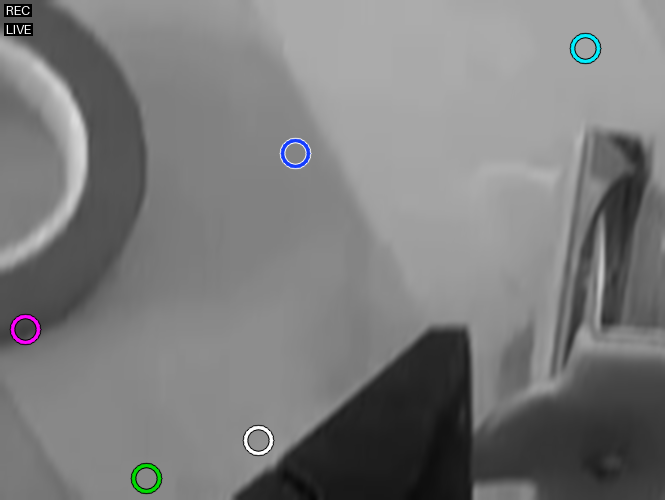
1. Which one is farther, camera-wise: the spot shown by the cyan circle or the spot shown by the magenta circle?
the spot shown by the cyan circle
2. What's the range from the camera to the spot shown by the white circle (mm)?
approximately 222 mm
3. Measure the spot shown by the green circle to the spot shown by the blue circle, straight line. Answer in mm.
approximately 71 mm
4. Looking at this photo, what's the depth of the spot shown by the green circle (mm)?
approximately 216 mm
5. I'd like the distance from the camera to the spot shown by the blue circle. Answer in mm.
approximately 235 mm
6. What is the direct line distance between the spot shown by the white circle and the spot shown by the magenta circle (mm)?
approximately 50 mm
